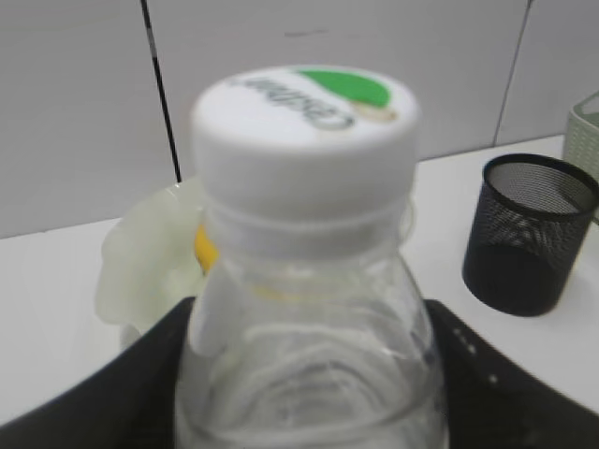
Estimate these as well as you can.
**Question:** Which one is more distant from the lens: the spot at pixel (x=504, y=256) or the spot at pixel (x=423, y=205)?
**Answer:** the spot at pixel (x=423, y=205)

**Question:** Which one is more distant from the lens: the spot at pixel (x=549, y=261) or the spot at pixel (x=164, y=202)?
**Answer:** the spot at pixel (x=164, y=202)

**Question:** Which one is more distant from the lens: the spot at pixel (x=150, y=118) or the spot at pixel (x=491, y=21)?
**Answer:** the spot at pixel (x=491, y=21)

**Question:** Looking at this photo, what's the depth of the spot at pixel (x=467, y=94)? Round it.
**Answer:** about 55 centimeters

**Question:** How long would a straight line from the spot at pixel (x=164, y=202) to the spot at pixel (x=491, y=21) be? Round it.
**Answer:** about 39 centimeters

